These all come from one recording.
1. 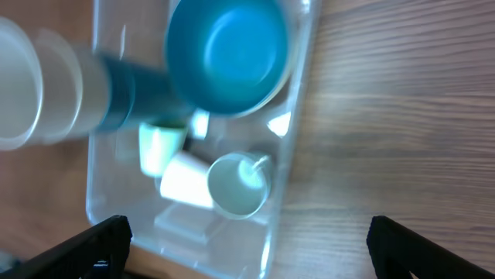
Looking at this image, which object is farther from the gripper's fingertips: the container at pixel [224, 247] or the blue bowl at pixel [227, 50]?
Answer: container
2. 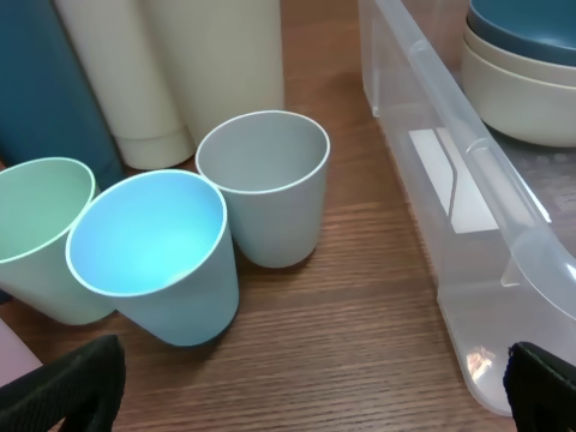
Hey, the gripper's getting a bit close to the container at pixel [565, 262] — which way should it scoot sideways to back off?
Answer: left
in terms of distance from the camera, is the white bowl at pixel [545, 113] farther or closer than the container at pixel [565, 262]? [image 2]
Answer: farther
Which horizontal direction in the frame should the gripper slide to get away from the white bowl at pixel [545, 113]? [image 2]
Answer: left
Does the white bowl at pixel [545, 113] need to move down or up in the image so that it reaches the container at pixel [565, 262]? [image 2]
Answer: down
